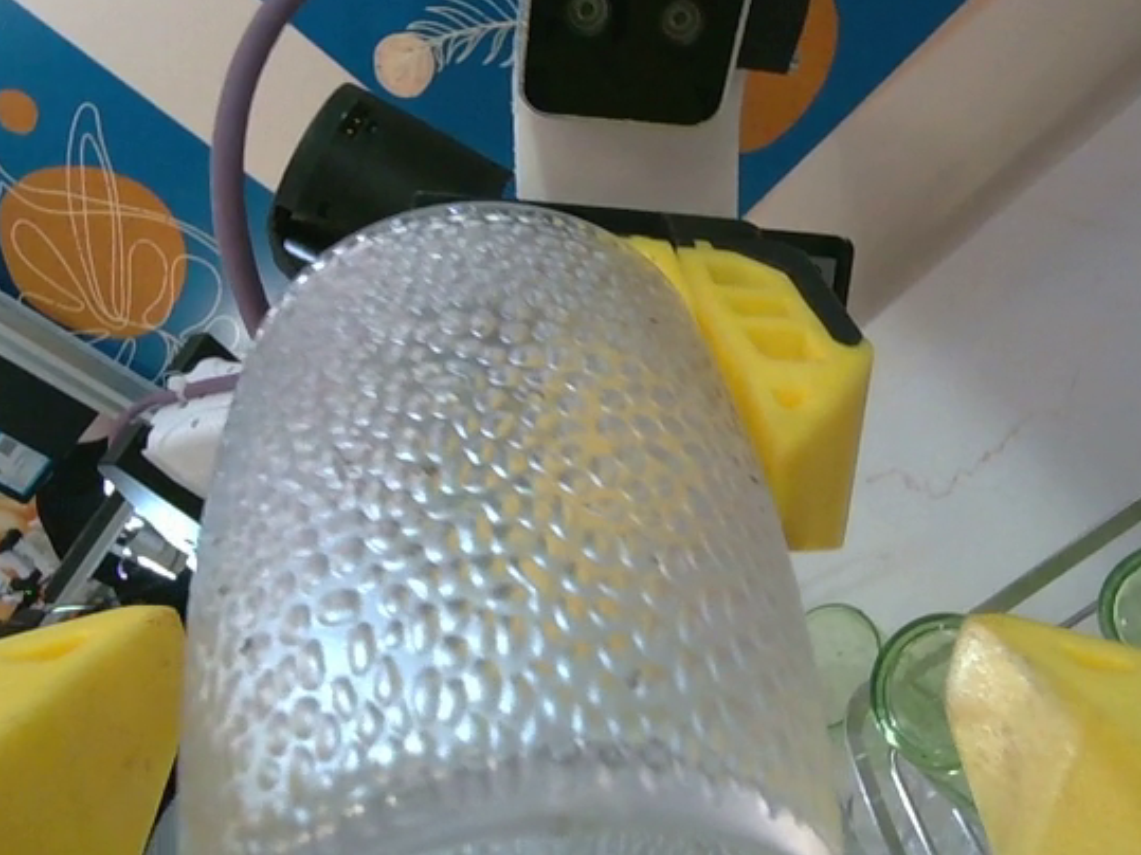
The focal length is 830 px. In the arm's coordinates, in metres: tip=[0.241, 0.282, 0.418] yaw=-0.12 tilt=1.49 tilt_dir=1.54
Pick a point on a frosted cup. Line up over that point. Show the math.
Frosted cup: at (498, 625)
Going straight down, the gripper lands at: (568, 648)
Error right in the picture ≈ 0.014 m (as if seen from straight overhead; perspective puts the point's pixel left of the landing spot)
Error up in the picture ≈ -0.016 m (as if seen from straight overhead; perspective puts the point's pixel above the landing spot)
Picture right, in the arm's axes = (cos(yaw), sin(yaw)) = (cos(-0.12), sin(-0.12)) = (0.993, -0.120)
Picture up, in the arm's axes = (-sin(yaw), cos(yaw)) = (0.120, 0.993)
Move = error right × picture right + error up × picture up = 0.014 × (0.993, -0.120) + (-0.016) × (0.120, 0.993) = (0.012, -0.018) m
Goal = tip + move = (0.241, 0.282) + (0.012, -0.018) = (0.253, 0.264) m
Distance to move = √(0.012² + (-0.018)²) = 0.022 m
Lined up to begin with (within 0.02 m)? 0.022 ≥ 0.02, so no
